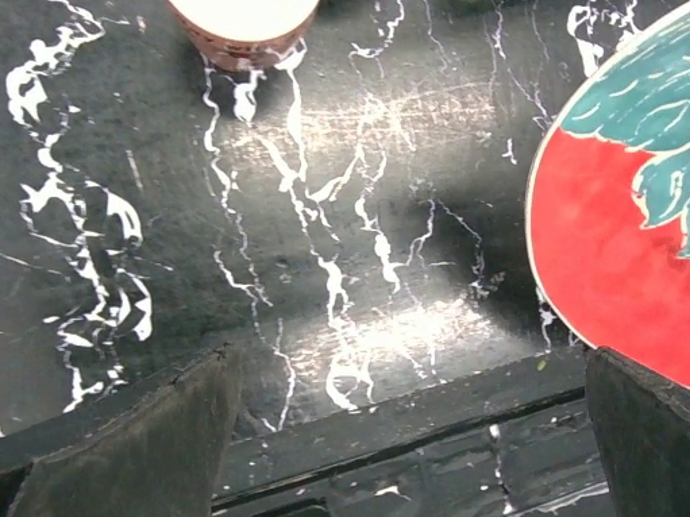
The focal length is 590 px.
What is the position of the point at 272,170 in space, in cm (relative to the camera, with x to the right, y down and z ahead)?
(-3.9, -4.9, 33.8)

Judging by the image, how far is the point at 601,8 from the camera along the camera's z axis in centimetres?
36.8

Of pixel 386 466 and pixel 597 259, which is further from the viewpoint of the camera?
pixel 386 466

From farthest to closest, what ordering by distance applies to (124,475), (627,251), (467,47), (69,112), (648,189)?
(467,47) > (69,112) > (627,251) > (648,189) > (124,475)

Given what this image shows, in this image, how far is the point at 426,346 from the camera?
353mm

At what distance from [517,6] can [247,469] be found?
32.4cm

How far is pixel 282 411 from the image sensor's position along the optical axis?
0.341 m

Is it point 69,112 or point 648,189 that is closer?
point 648,189

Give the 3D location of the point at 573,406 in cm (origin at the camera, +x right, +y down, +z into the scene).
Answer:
(15.4, 10.0, 37.4)

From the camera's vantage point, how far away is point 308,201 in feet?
1.119

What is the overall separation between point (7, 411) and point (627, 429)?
313 millimetres

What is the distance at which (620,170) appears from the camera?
0.229 meters

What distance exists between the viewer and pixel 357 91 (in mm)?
344

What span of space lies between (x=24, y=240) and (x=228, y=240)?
0.100 meters

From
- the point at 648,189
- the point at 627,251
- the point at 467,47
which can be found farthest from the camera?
the point at 467,47

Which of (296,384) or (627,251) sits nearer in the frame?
(627,251)

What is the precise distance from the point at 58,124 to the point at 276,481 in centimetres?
22.6

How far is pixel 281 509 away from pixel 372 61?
0.881 ft

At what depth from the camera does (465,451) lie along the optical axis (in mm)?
362

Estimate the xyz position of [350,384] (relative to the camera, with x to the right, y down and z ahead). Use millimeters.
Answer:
(4, 75, 347)

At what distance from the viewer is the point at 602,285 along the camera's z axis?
26.5 cm

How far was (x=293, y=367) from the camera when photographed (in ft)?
1.120

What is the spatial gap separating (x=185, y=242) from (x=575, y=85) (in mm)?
259
